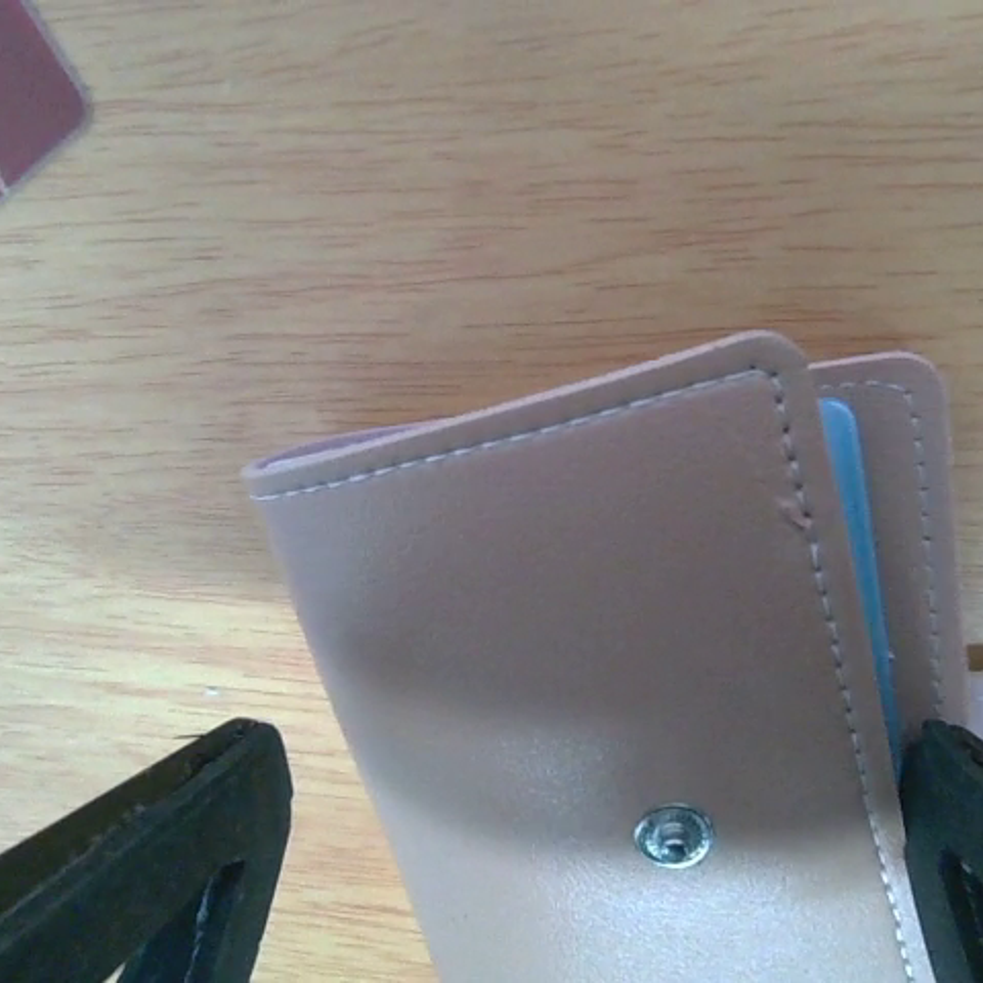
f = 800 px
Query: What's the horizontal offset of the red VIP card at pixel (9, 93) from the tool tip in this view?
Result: Left 7.6 cm
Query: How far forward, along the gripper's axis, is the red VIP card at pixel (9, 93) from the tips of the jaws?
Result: 4.3 cm
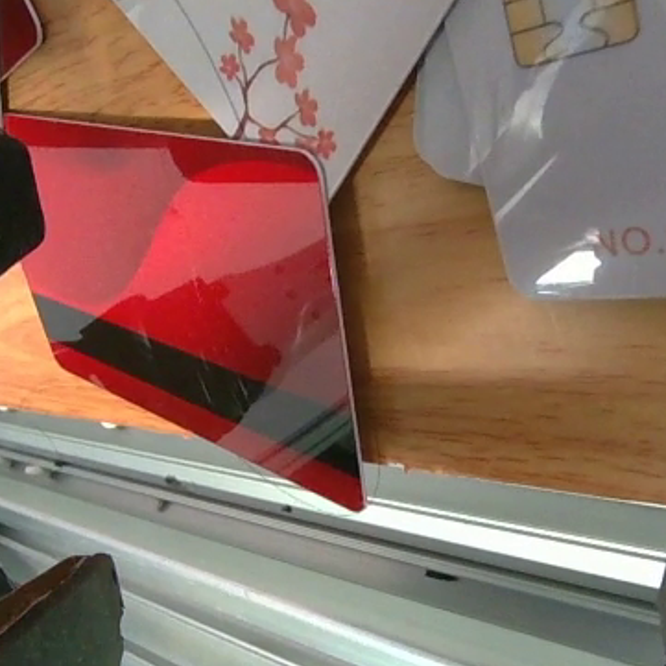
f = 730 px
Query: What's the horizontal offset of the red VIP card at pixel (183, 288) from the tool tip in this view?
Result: Left 3.2 cm
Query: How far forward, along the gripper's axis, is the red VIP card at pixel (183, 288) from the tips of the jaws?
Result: 3.2 cm
